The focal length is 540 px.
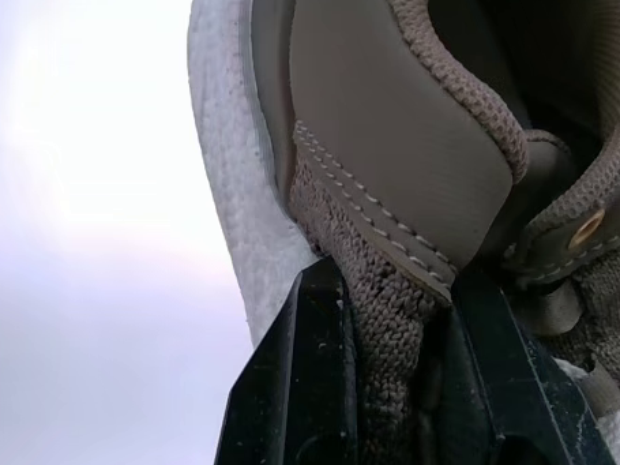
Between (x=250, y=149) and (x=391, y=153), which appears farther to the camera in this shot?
(x=250, y=149)

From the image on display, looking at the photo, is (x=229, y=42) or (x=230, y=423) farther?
(x=229, y=42)

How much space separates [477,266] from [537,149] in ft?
0.061

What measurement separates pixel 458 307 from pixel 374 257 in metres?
0.013

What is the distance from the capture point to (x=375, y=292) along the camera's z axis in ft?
0.242

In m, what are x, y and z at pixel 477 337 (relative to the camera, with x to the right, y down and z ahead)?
(0.021, 0.013, 0.067)

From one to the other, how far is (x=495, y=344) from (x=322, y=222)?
31mm

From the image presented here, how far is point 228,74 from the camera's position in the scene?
0.115m

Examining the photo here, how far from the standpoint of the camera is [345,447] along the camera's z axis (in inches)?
2.35

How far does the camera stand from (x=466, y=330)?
67mm

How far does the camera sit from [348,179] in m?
0.076

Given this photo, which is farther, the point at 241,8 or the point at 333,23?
the point at 241,8

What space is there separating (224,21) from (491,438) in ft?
0.321

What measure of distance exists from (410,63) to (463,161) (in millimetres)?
14

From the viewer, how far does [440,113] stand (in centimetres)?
6.7

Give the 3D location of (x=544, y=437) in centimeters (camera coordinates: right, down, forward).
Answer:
(2.6, 2.3, 5.9)

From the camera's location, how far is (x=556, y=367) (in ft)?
0.212

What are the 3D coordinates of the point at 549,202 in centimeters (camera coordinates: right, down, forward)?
(3.5, -0.4, 7.7)

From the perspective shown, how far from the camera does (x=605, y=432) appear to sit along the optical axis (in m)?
0.084

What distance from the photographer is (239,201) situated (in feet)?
0.376
